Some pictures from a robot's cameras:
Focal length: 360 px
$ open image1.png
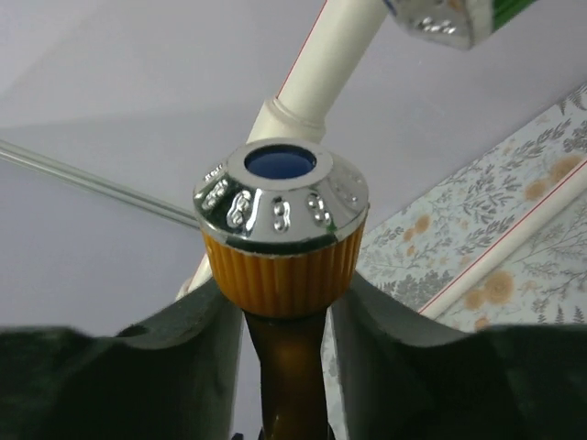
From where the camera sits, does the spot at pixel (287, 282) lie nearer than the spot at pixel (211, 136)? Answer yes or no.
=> yes
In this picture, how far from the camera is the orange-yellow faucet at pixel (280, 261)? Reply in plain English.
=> 8.0 cm, roughly.
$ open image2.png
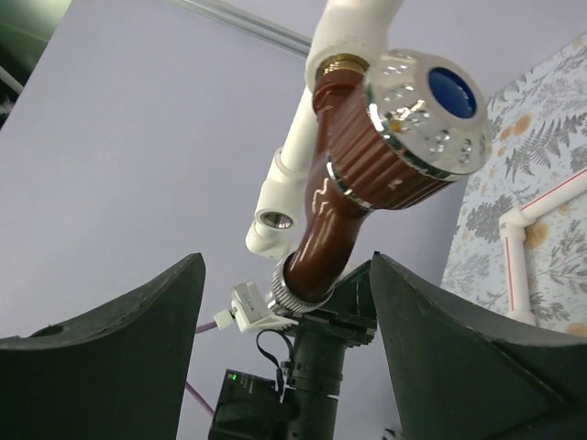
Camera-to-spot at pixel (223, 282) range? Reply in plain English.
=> The camera is 71.9 cm from the spot at pixel (223, 282).
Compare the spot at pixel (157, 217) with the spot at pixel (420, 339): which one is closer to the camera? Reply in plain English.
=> The spot at pixel (420, 339) is in front.
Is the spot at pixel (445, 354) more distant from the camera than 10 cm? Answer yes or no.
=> no
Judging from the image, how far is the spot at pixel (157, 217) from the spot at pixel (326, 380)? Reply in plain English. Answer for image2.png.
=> It's about 49.8 cm.
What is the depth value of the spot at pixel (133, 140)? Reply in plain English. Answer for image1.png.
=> Roughly 72.1 cm.
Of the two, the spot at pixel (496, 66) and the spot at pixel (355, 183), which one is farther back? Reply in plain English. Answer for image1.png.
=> The spot at pixel (496, 66) is deeper.
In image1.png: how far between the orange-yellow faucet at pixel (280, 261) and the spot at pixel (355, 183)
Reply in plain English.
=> They're about 2.8 cm apart.
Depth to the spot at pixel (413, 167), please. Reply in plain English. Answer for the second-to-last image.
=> That's 66.0 cm.
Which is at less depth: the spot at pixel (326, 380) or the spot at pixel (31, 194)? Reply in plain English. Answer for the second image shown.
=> It's the spot at pixel (326, 380).
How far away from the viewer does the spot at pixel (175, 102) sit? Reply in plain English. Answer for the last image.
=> I'd say 75.4 cm.
